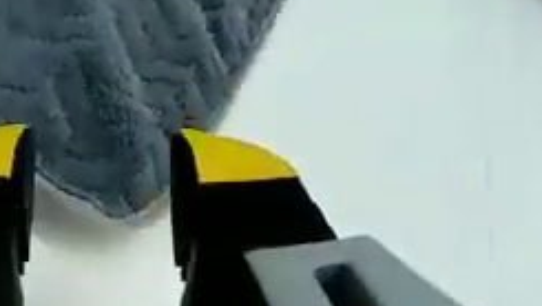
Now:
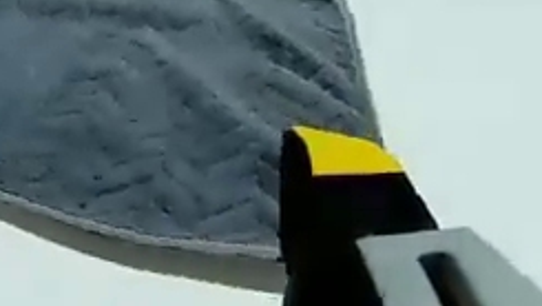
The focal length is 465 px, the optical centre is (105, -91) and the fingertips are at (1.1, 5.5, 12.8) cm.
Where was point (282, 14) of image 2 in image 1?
out of view
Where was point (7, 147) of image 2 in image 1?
out of view
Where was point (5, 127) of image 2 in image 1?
out of view
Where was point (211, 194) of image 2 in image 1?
[1, 62]
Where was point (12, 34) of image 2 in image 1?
out of view
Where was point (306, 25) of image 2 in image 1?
out of view
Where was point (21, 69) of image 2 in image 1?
out of view
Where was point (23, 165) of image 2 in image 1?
out of view
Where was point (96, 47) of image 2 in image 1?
out of view
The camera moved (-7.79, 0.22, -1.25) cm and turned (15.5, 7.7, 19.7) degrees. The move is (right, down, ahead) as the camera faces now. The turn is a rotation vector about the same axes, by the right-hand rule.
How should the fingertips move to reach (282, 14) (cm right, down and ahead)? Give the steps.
Same point in image 1: out of view, so can't triangulate
Estimated depth: about 35.4 cm
Right of the camera: about 14.4 cm
Down from the camera: about 8.5 cm
From the fingertips = (right, down, depth) - fingertips = (14.4, 8.5, 35.4) - (1.1, 5.5, 12.8) = (13.3, 3.0, 22.6) cm
Would the fingertips close on that exact spot? no
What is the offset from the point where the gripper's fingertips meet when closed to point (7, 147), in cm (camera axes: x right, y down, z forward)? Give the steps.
Same point in image 1: out of view, so can't triangulate
Estimated depth: about 19.5 cm
Right of the camera: about -4.6 cm
Down from the camera: about 11.1 cm
From the fingertips = (right, down, depth) - fingertips = (-4.6, 11.1, 19.5) - (1.1, 5.5, 12.8) = (-5.7, 5.6, 6.7) cm
Would the fingertips close on that exact spot? no
